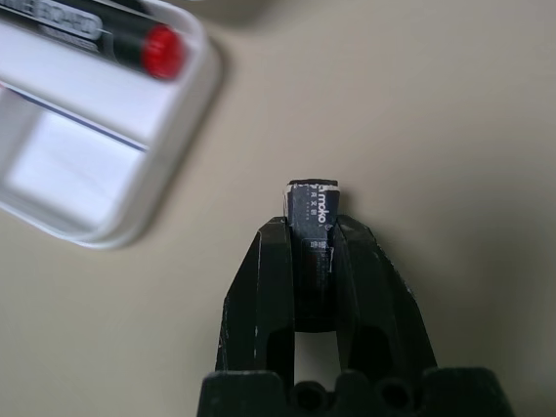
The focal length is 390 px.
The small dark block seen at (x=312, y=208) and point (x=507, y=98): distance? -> Approximately 8.2 centimeters.
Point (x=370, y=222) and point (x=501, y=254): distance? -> Approximately 4.3 centimeters.
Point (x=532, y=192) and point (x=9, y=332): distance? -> Approximately 18.6 centimeters.
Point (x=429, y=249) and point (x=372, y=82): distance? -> Approximately 6.2 centimeters.
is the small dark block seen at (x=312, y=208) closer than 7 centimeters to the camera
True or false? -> false
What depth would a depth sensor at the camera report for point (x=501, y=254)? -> Around 12.3 centimeters.
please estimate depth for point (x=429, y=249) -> Its depth is about 12.6 centimeters.
